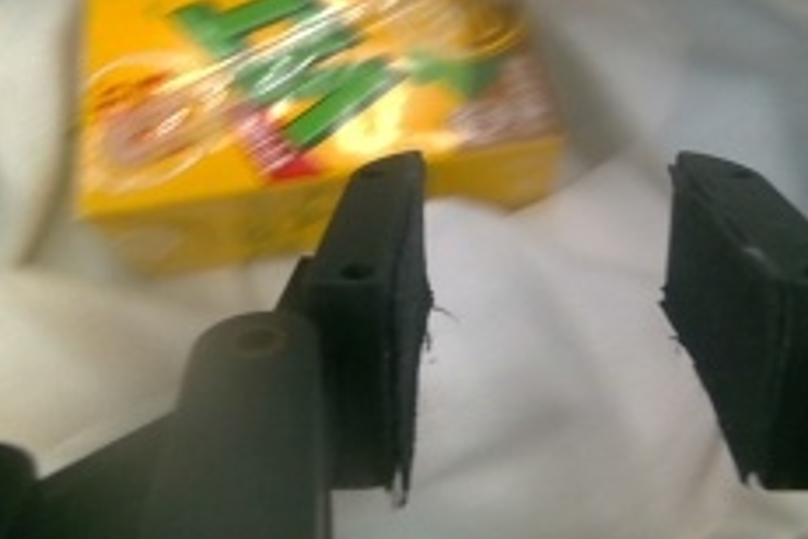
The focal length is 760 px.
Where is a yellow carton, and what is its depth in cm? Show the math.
Location: (274, 71)
Edge pixels: (83, 136), (544, 74)
Size in pixels = sqrt((544 - 83)**2 + (136 - 74)**2) = 465 px
Actual size ~ 10.4 cm
Depth = focal length * actual size / size in pixels = 760 * 10.4 / 465 = 17.0 cm
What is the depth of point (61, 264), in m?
0.187
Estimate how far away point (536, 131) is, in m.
0.171
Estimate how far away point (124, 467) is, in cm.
6.3
